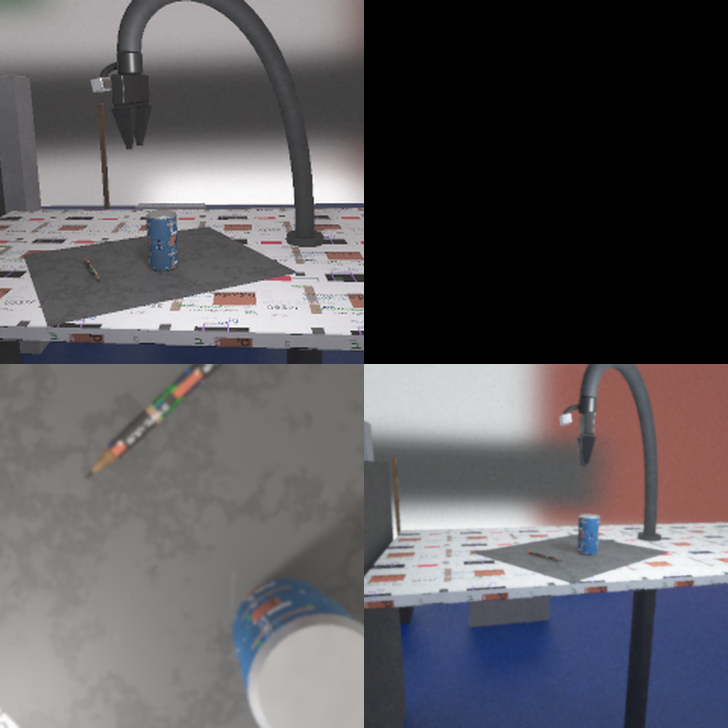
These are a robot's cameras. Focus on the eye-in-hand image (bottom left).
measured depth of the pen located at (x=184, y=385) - 36.7cm
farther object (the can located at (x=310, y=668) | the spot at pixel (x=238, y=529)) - the spot at pixel (x=238, y=529)
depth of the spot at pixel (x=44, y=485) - 38.4cm
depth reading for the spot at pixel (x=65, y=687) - 39.4cm
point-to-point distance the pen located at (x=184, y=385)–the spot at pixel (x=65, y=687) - 19.8cm
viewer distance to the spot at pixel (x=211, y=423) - 37.9cm
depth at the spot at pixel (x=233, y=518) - 38.3cm
